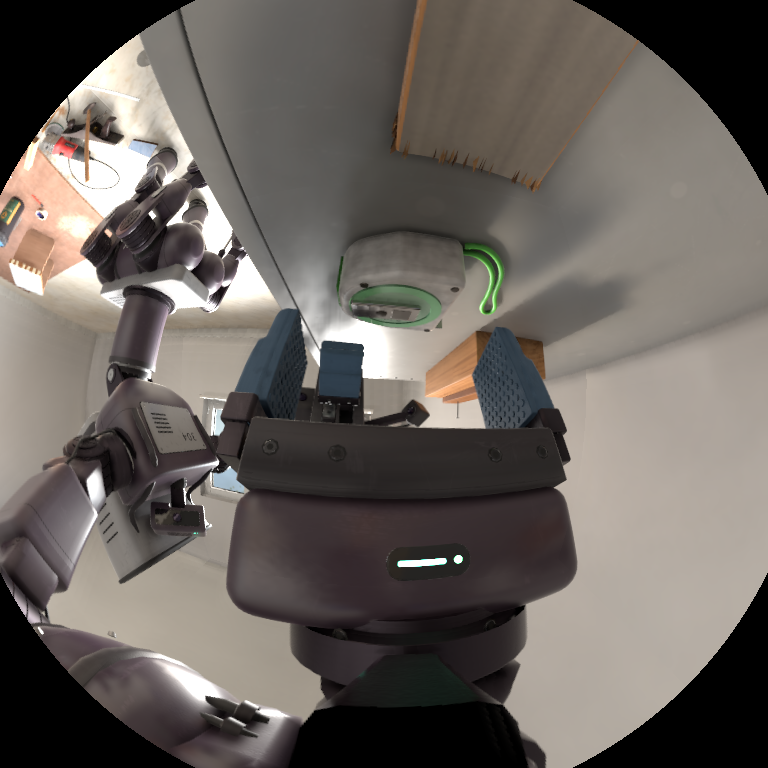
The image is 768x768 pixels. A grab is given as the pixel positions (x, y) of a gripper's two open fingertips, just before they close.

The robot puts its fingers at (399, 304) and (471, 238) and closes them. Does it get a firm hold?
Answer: Yes

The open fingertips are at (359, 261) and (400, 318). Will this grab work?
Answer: No

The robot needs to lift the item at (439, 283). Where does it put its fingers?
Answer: [[331, 277], [469, 239]]

